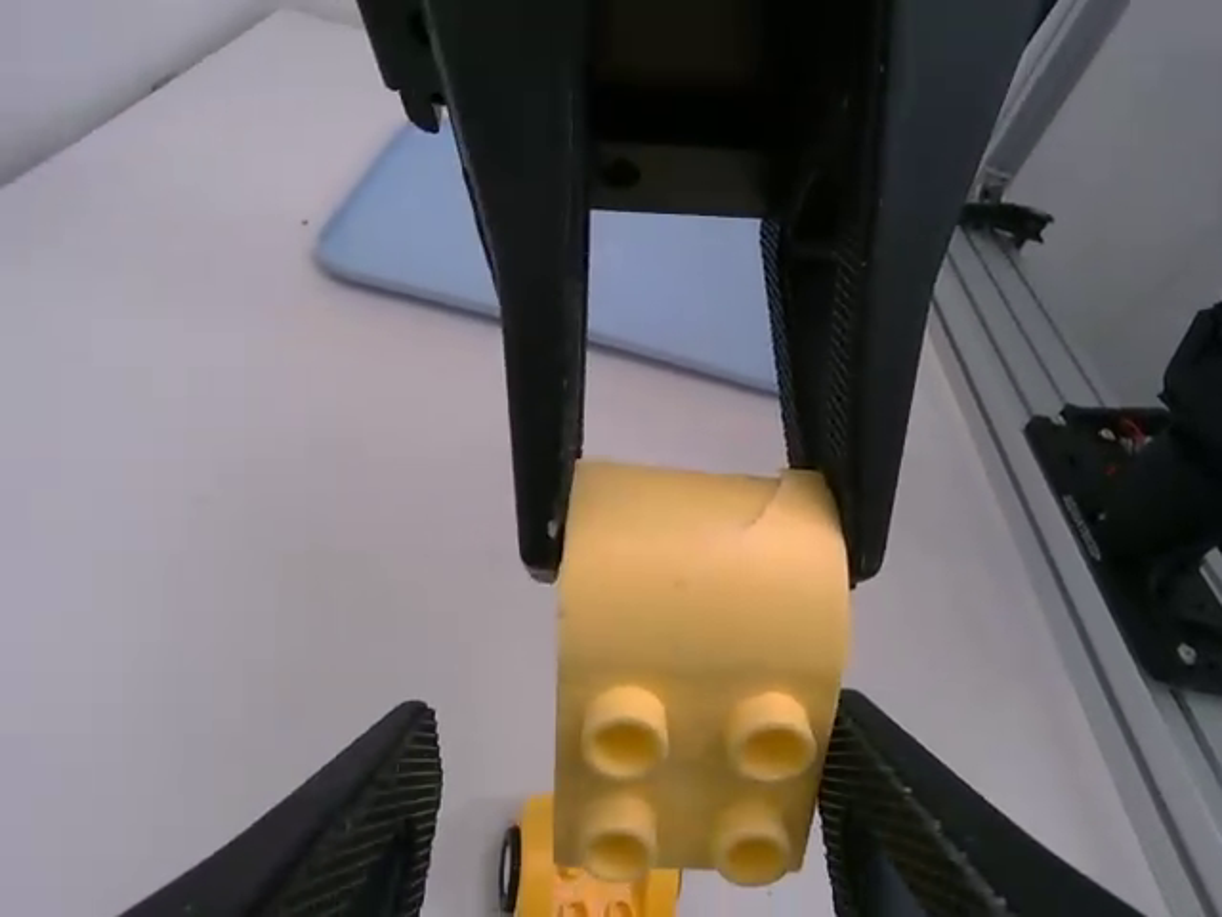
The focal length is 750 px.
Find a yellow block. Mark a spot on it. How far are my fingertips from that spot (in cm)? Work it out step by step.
Where the fingertips would meet: pixel (631, 736), depth ≈ 9.5 cm
Yellow block: pixel (701, 610), depth ≈ 8.1 cm
Forward = object depth - fingertip depth = 8.1 - 9.5 = -1.4 cm
Right of the fingertips ≈ 0.8 cm
Down from the fingertips ≈ -1.9 cm
Total distance = √(forward² + right² + down²) = √((-1.4)² + 0.8² + (-1.9)²) = 2.5 cm
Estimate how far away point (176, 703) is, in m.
0.277
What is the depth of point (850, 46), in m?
0.088
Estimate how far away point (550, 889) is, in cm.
24.5
